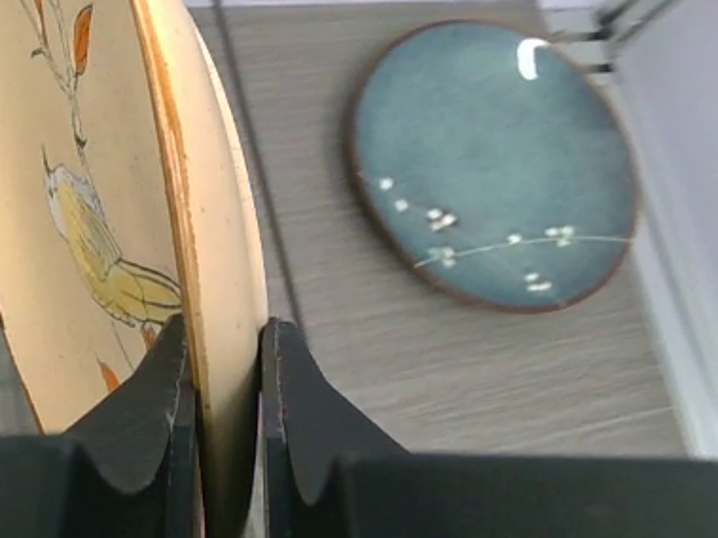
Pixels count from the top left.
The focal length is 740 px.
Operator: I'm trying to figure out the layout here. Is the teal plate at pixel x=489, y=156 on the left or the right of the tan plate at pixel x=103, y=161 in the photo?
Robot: right
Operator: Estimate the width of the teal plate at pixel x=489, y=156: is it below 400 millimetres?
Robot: yep
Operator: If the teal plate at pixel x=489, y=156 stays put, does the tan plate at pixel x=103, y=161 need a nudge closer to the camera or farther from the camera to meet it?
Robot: farther
